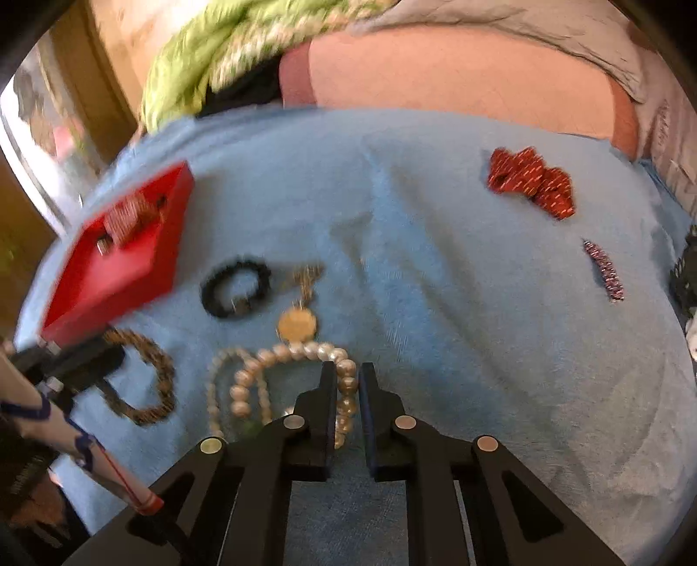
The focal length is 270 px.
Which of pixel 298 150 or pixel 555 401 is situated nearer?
pixel 555 401

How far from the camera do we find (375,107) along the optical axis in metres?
0.39

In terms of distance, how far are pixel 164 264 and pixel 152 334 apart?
0.205ft

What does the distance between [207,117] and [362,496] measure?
747mm

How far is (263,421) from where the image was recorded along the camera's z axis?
0.13 meters

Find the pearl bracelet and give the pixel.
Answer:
(301, 379)

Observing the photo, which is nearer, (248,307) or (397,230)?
(248,307)

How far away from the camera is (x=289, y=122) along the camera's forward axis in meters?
0.39

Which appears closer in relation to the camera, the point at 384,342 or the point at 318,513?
the point at 318,513

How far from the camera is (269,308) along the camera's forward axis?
17.0cm

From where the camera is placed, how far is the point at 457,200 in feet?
0.66

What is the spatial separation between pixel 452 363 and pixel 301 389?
0.265ft

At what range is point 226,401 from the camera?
135 mm

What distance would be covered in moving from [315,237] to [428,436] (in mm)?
165

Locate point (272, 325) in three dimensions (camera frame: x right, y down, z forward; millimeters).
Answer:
(-44, 16, 162)

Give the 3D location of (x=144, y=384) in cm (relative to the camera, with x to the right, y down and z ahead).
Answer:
(-14.4, 6.1, 14.6)

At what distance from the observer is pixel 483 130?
0.29 metres

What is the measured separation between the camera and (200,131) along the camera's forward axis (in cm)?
41.5
